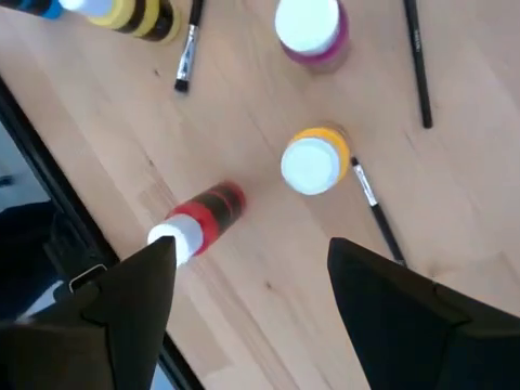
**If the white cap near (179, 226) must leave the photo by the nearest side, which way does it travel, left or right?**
Left.

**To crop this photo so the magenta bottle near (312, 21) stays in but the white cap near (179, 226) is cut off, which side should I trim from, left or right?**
Left.

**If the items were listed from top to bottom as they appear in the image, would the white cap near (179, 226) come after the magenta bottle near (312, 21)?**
Yes.

